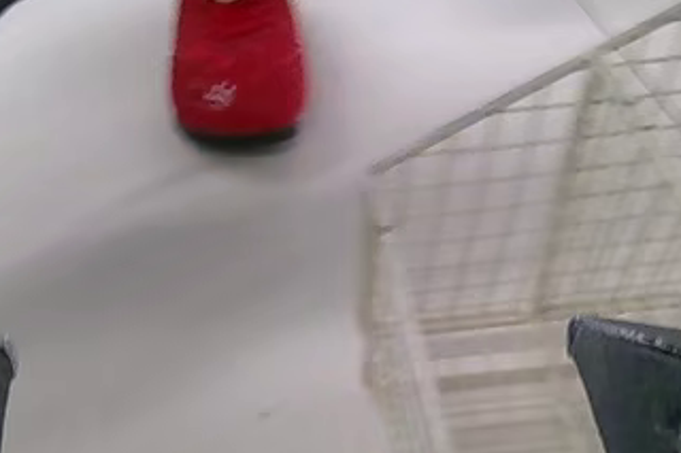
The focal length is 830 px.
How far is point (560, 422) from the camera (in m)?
0.33
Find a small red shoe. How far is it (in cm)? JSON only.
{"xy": [239, 77], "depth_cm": 42.5}
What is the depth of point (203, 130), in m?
0.43
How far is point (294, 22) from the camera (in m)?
0.45
